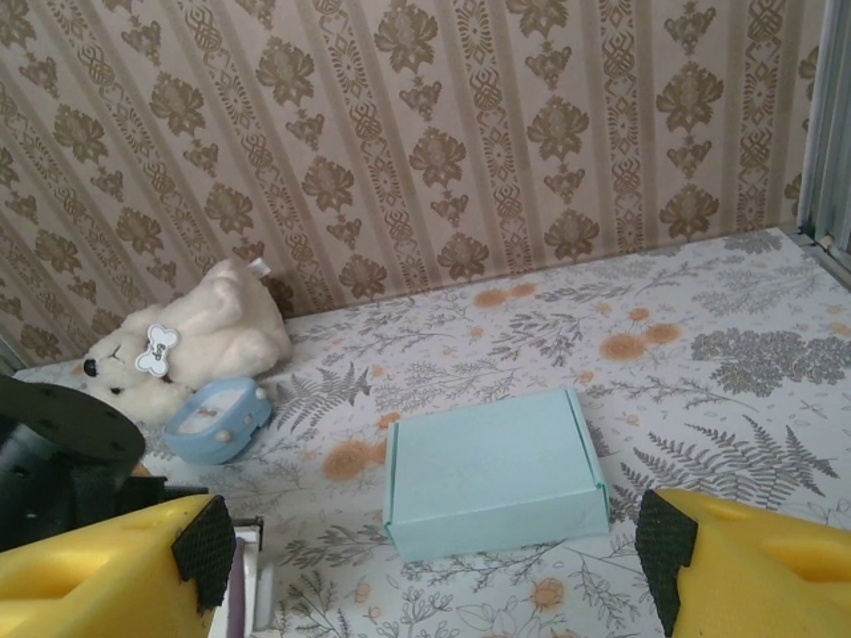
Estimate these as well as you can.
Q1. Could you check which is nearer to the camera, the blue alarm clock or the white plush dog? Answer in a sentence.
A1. The closer one is the blue alarm clock.

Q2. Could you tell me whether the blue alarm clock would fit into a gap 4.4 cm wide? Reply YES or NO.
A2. NO.

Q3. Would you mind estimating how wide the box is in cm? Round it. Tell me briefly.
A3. Approximately 15 cm.

